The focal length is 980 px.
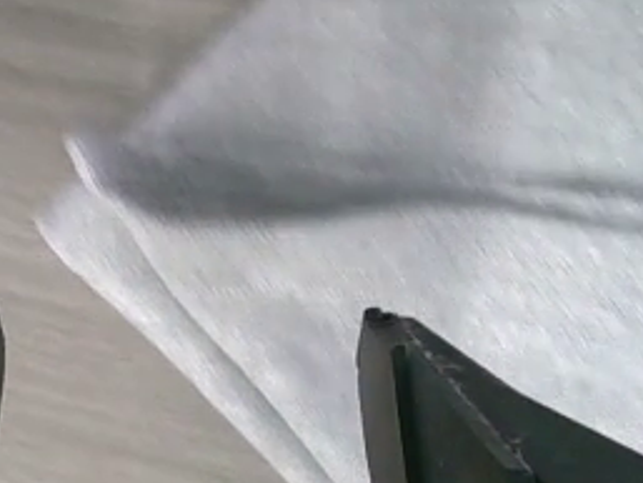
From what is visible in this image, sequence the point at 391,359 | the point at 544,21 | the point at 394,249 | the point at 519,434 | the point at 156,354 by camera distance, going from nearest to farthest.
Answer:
1. the point at 519,434
2. the point at 391,359
3. the point at 544,21
4. the point at 394,249
5. the point at 156,354

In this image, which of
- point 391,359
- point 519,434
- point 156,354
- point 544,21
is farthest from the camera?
point 156,354

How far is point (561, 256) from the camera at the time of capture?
218mm

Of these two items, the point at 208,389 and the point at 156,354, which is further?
the point at 156,354

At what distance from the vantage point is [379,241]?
8.92 inches

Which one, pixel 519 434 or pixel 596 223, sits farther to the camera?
pixel 596 223

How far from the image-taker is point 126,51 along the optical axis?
23.3cm

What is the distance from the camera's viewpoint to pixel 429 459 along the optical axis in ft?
0.385

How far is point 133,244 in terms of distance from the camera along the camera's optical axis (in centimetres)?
21.8

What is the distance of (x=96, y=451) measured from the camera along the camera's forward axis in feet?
0.891

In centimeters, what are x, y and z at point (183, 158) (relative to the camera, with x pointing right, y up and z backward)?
(-3.1, 1.8, -21.5)

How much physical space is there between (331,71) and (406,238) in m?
0.043

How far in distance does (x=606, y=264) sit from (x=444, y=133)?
0.044 meters

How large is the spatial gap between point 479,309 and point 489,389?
115mm

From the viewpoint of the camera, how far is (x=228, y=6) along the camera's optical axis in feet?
0.736

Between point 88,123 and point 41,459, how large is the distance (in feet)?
0.334

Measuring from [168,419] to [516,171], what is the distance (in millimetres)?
114

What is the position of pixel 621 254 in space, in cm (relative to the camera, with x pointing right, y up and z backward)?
(6.3, -0.2, -21.6)

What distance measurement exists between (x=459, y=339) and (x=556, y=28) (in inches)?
2.82

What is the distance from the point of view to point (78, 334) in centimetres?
26.1

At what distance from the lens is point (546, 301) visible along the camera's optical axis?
222 mm

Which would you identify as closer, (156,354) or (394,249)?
(394,249)

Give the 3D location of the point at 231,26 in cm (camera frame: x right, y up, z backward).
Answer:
(-2.0, 4.7, -21.1)
